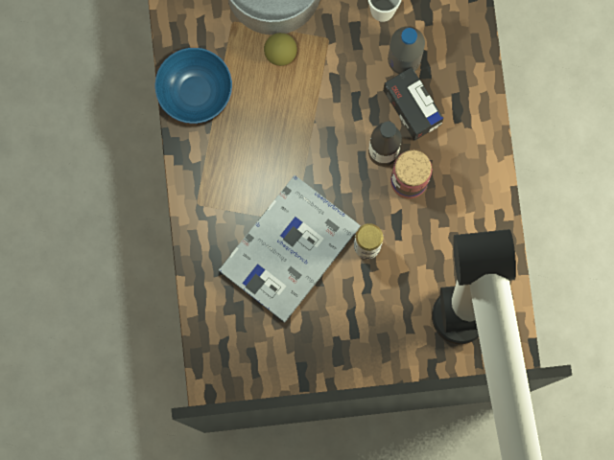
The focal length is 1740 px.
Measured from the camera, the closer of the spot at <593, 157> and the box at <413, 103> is the box at <413, 103>.
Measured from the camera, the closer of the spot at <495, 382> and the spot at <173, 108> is the spot at <495, 382>.
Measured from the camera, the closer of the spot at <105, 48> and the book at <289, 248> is the book at <289, 248>.
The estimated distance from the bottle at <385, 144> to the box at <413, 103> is 0.5 ft.
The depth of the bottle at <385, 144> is 10.9 ft.
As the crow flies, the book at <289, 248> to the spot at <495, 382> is 2.3 ft.
